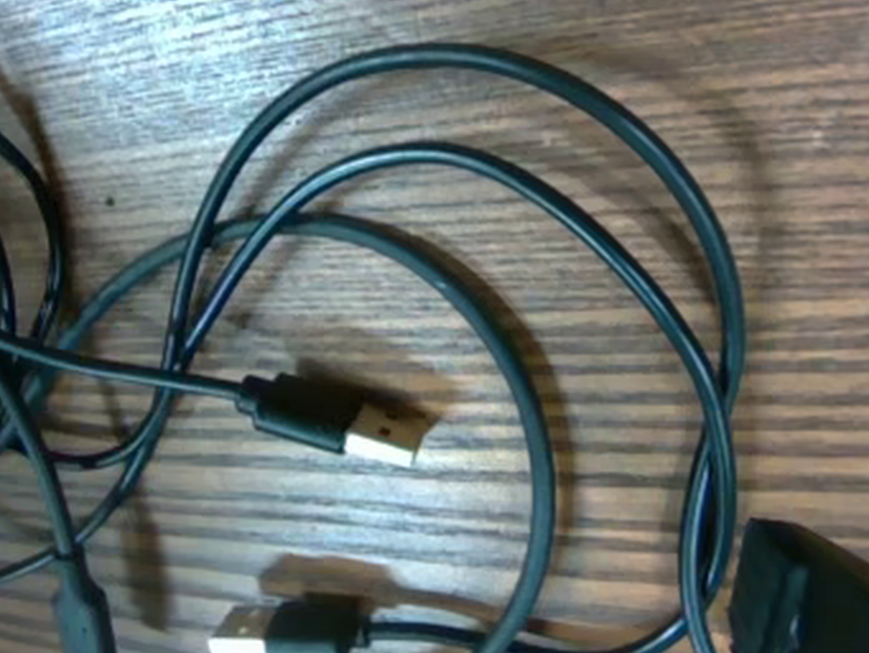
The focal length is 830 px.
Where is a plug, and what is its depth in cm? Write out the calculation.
Location: (317, 414)
Edges: (239, 395), (420, 440)
Size in the image = sqrt((420 - 239)^2 + (440 - 395)^2) = 187 px
Physical size: about 3.4 cm
Depth = focal length * physical size / size in the image = 830 * 3.4 / 187 = 15.1 cm
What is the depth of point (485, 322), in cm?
13.8
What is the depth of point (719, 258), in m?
0.117
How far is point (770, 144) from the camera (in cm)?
11.6
